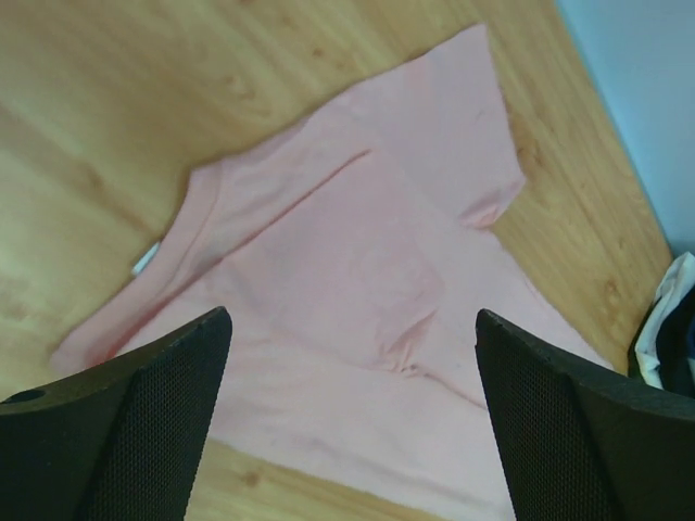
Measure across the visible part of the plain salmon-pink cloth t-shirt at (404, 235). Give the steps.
Physical size ≈ 43.4 cm
Edge pixels: (268, 460), (496, 84)
Apparent size = sqrt((496 - 268)^2 + (460 - 84)^2) = 440 px
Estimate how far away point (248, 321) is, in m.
0.340
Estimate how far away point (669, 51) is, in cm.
48.0
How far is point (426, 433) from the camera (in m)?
0.476
